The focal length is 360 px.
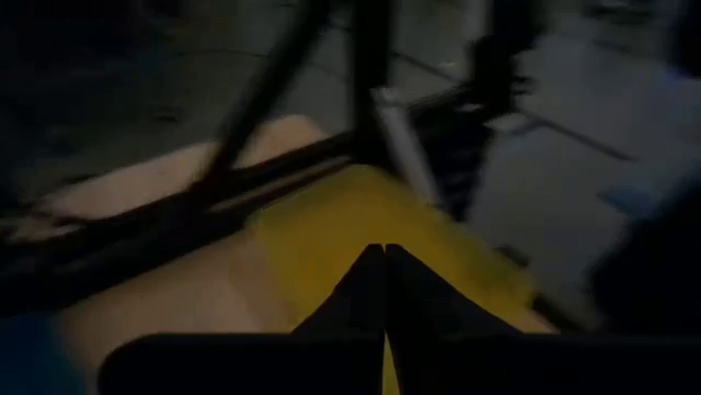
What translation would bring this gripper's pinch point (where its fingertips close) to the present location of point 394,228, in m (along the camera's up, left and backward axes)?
(-0.005, -0.026, -0.200)

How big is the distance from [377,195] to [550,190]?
1.515 metres

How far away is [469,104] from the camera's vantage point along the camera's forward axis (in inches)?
20.40

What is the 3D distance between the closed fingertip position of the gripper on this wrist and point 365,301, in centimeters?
4.1

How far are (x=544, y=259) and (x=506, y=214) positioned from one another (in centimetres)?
24.9

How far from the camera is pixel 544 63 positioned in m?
2.601

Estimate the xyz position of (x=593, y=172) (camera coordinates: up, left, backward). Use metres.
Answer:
(0.131, -1.135, -1.660)

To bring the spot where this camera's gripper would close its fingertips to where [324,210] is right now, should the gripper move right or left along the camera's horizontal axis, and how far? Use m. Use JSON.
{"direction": "left", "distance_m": 0.034}

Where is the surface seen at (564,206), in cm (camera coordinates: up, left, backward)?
(-2.6, -89.8, -149.3)

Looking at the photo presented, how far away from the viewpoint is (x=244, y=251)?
1.110 ft

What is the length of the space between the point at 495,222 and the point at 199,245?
131.6cm

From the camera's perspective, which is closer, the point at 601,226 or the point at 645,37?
the point at 601,226

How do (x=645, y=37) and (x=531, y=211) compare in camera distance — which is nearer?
(x=531, y=211)

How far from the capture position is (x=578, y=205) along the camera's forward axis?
1.496 meters

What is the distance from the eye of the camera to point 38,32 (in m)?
1.815

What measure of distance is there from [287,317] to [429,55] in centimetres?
249.6

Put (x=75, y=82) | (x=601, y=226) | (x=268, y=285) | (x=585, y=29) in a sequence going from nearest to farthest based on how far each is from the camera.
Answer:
1. (x=268, y=285)
2. (x=601, y=226)
3. (x=75, y=82)
4. (x=585, y=29)

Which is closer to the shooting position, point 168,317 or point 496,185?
point 168,317

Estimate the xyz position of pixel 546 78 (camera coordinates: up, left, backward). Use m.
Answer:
(0.838, -1.326, -2.414)

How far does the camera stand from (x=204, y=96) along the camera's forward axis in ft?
7.446

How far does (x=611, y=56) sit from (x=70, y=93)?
3743 mm

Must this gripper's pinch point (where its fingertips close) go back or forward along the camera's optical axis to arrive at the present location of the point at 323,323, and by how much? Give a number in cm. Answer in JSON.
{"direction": "back", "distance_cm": 4.9}

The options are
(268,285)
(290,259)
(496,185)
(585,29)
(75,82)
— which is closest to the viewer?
(290,259)

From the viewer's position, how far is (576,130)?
1.927 m

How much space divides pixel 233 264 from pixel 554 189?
63.65 inches

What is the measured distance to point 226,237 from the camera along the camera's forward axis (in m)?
0.353

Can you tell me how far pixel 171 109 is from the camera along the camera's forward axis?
7.031 ft
